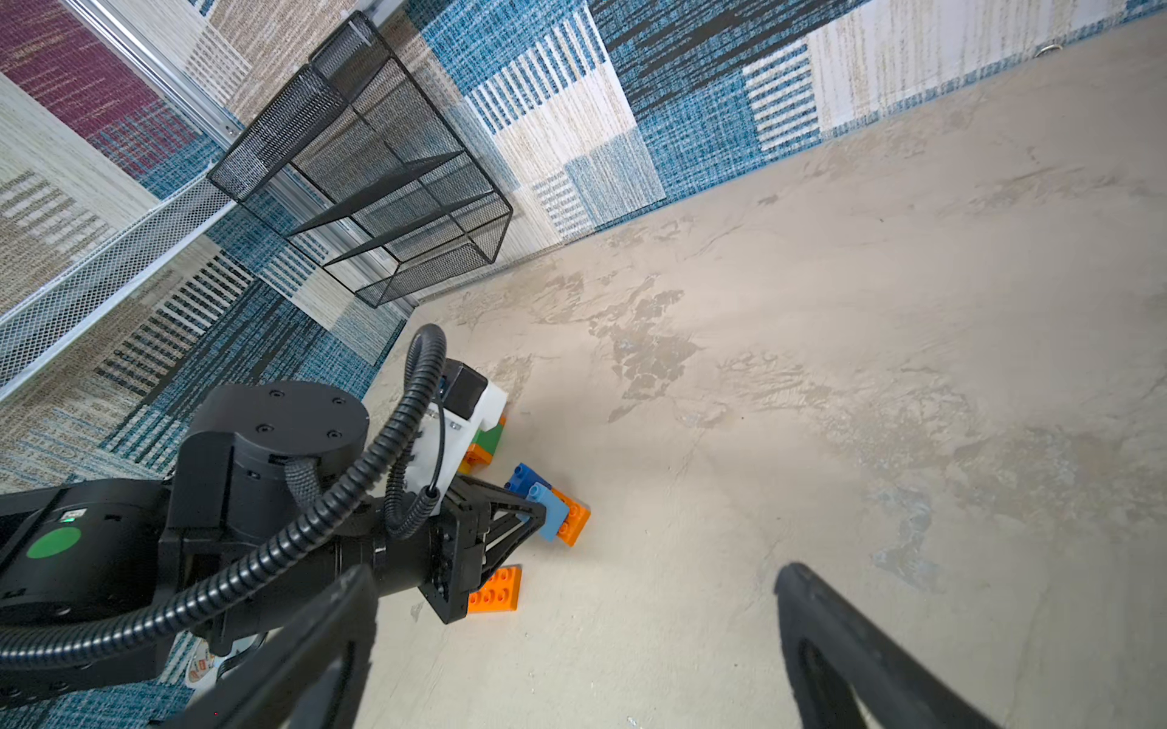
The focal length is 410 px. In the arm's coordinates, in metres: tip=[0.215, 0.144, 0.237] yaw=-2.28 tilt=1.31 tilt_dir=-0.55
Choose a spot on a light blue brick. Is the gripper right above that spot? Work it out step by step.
Light blue brick: pixel (555, 517)
Where the gripper would land: below the image
Gap right in the image: about -0.143 m
Gap up in the image: about 0.141 m
Image right, in the arm's axes = (cos(yaw), sin(yaw)) = (cos(-2.28), sin(-2.28)) = (-0.651, -0.759)
Image up, in the arm's axes = (-sin(yaw), cos(yaw)) = (0.759, -0.651)
Move = gap right * image right + gap up * image up = -0.143 * (-0.651, -0.759) + 0.141 * (0.759, -0.651) = (0.200, 0.017) m
Target = tip + move = (0.215, 0.144) + (0.200, 0.017) = (0.415, 0.161) m
Length of the move = sqrt(0.200^2 + 0.017^2) = 0.201 m
Lined up (within 0.02 m)? 0.201 >= 0.02, so no
